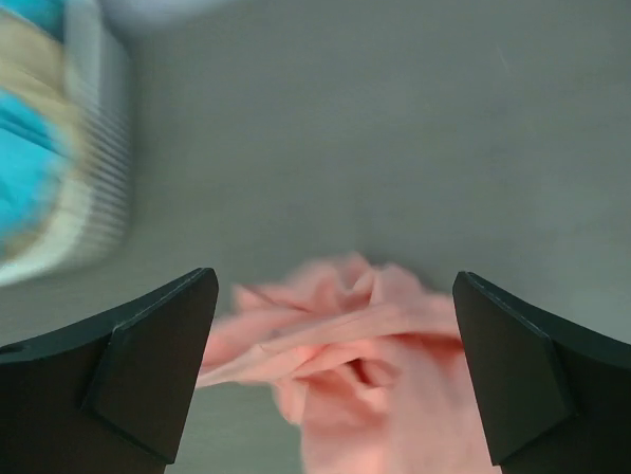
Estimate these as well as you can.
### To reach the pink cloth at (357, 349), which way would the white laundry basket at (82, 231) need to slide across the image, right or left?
right

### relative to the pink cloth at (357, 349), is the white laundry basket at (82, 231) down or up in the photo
up

